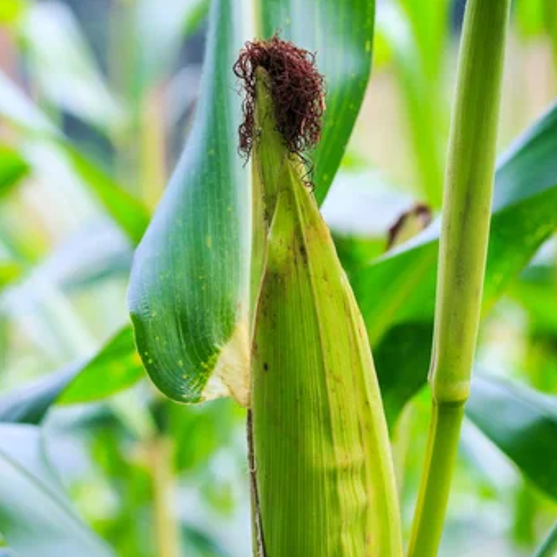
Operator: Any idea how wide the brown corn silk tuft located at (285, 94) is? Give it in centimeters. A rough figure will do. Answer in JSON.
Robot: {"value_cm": 3}
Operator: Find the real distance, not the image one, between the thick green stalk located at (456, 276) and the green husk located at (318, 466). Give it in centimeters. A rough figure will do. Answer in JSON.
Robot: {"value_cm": 8}
